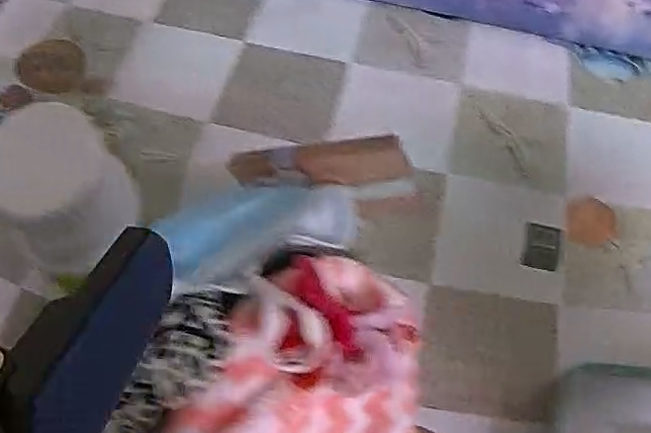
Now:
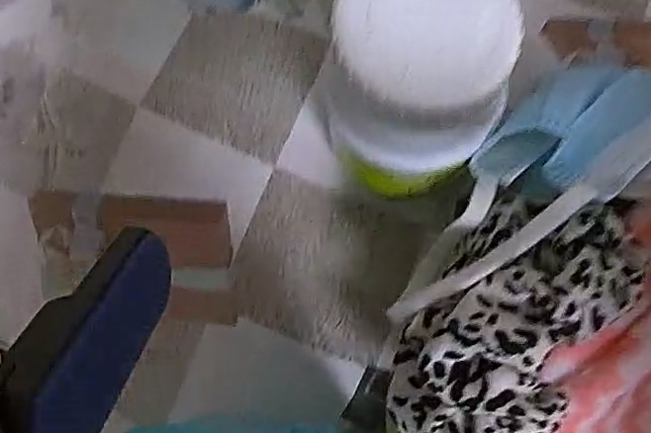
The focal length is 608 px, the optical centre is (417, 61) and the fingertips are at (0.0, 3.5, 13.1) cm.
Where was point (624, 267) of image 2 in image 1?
[207, 345]
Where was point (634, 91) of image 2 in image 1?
[263, 206]
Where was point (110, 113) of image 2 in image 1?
out of view
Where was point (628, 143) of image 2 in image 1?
[234, 248]
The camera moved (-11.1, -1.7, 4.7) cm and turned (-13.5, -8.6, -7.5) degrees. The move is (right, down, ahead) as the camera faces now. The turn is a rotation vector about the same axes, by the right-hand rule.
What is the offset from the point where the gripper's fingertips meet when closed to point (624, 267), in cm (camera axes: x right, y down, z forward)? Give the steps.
In image 1: (207, 345)
Lens distortion: too large to triangulate
Estimated depth ≈ 16.1 cm
Right of the camera ≈ 6.0 cm
Down from the camera ≈ 5.9 cm
Offset = (right, down, depth) - fingertips = (6.0, 5.9, 16.1) - (0.0, 3.5, 13.1) = (6.0, 2.4, 3.0) cm
Is that point where the fingertips would close? no
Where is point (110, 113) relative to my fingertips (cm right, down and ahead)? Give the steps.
In image 1: out of view, so can't triangulate
Estimated depth ≈ 24.4 cm
Right of the camera ≈ -13.6 cm
Down from the camera ≈ 2.3 cm
Offset = (right, down, depth) - fingertips = (-13.6, 2.3, 24.4) - (0.0, 3.5, 13.1) = (-13.6, -1.2, 11.3) cm
Is that point where the fingertips would close? no
